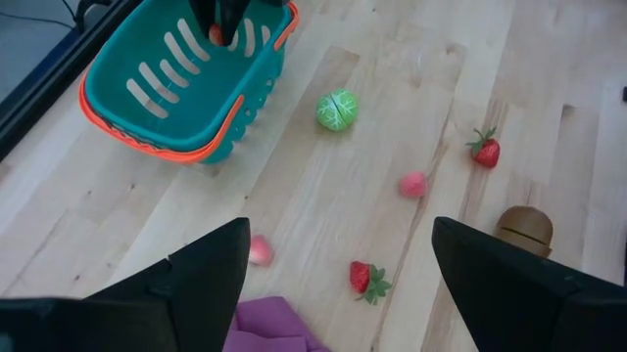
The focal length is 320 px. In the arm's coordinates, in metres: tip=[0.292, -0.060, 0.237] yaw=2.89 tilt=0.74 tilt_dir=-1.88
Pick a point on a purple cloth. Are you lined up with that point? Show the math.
Purple cloth: pixel (268, 329)
Going straight down, the gripper lands at: (315, 285)
Offset right in the image ~ -0.045 m
Offset up in the image ~ -0.041 m
Image right, in the arm's axes = (cos(yaw), sin(yaw)) = (cos(2.89), sin(2.89)) = (-0.969, 0.249)
Image up, in the arm's axes = (-sin(yaw), cos(yaw)) = (-0.249, -0.969)
Move = offset right * image right + offset up * image up = -0.045 * (-0.969, 0.249) + (-0.041) * (-0.249, -0.969) = (0.054, 0.029) m
Target = tip + move = (0.292, -0.060) + (0.054, 0.029) = (0.346, -0.031) m
Distance to move = sqrt(0.054**2 + 0.029**2) = 0.061 m
Lined up (within 0.02 m)? 0.061 >= 0.02, so no
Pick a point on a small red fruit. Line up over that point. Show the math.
Small red fruit: pixel (484, 148)
Going straight down, the gripper lands at: (315, 285)
Offset right in the image ~ 0.200 m
Offset up in the image ~ 0.153 m
Image right, in the arm's axes = (cos(yaw), sin(yaw)) = (cos(2.89), sin(2.89)) = (-0.969, 0.249)
Image up, in the arm's axes = (-sin(yaw), cos(yaw)) = (-0.249, -0.969)
Move = offset right * image right + offset up * image up = 0.200 * (-0.969, 0.249) + 0.153 * (-0.249, -0.969) = (-0.232, -0.098) m
Target = tip + move = (0.292, -0.060) + (-0.232, -0.098) = (0.060, -0.158) m
Distance to move = sqrt((-0.232)**2 + (-0.098)**2) = 0.252 m
Already lined up (within 0.02 m)? 0.252 >= 0.02, so no
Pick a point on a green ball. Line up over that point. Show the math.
Green ball: pixel (338, 106)
Going straight down, the gripper lands at: (315, 285)
Offset right in the image ~ 0.026 m
Offset up in the image ~ 0.200 m
Image right, in the arm's axes = (cos(yaw), sin(yaw)) = (cos(2.89), sin(2.89)) = (-0.969, 0.249)
Image up, in the arm's axes = (-sin(yaw), cos(yaw)) = (-0.249, -0.969)
Move = offset right * image right + offset up * image up = 0.026 * (-0.969, 0.249) + 0.200 * (-0.249, -0.969) = (-0.075, -0.187) m
Target = tip + move = (0.292, -0.060) + (-0.075, -0.187) = (0.217, -0.247) m
Distance to move = sqrt((-0.075)**2 + (-0.187)**2) = 0.201 m
Already lined up (within 0.02 m)? 0.201 >= 0.02, so no
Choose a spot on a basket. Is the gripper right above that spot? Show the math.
Basket: pixel (174, 89)
Going straight down, the gripper lands at: (315, 285)
Offset right in the image ~ -0.188 m
Offset up in the image ~ 0.251 m
Image right, in the arm's axes = (cos(yaw), sin(yaw)) = (cos(2.89), sin(2.89)) = (-0.969, 0.249)
Image up, in the arm's axes = (-sin(yaw), cos(yaw)) = (-0.249, -0.969)
Move = offset right * image right + offset up * image up = -0.188 * (-0.969, 0.249) + 0.251 * (-0.249, -0.969) = (0.120, -0.290) m
Target = tip + move = (0.292, -0.060) + (0.120, -0.290) = (0.412, -0.350) m
Distance to move = sqrt(0.120**2 + (-0.290)**2) = 0.314 m
Lined up (within 0.02 m)? 0.314 >= 0.02, so no
